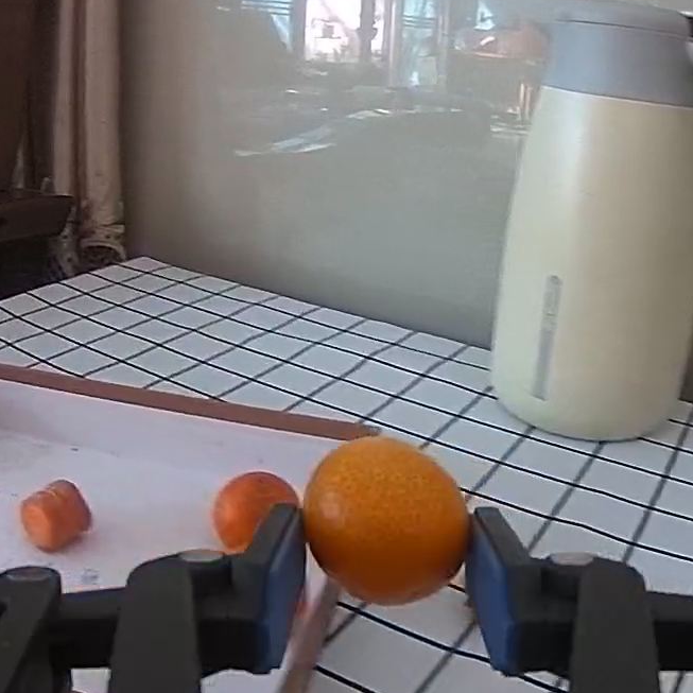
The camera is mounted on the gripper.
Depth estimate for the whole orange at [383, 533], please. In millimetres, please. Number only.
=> 133
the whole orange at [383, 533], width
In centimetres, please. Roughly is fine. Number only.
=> 3
